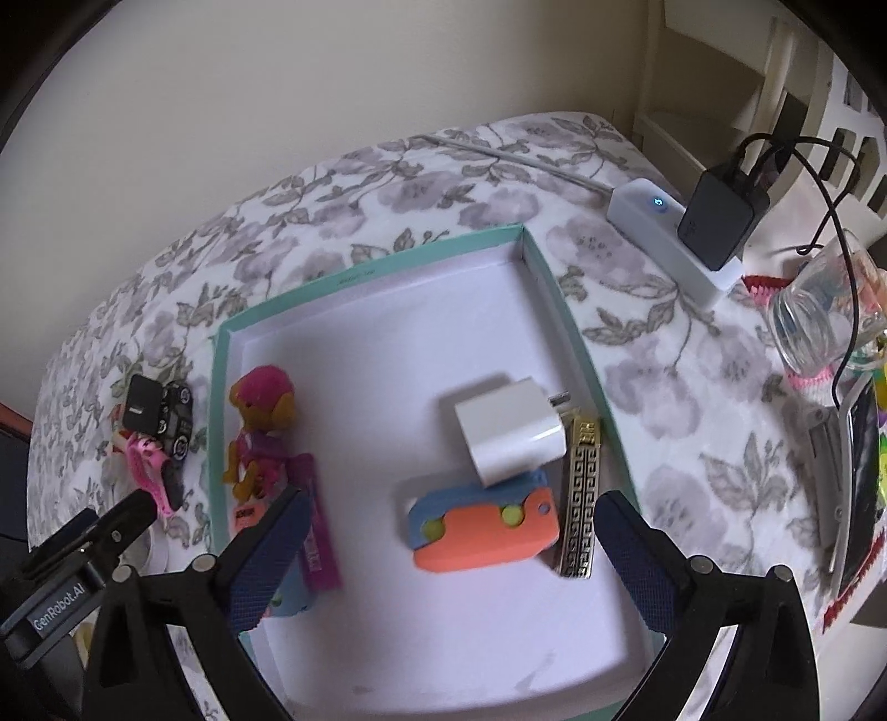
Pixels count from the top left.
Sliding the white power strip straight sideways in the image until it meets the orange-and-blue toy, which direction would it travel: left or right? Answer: left
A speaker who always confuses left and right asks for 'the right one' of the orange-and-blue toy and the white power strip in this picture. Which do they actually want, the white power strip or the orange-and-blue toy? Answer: the orange-and-blue toy
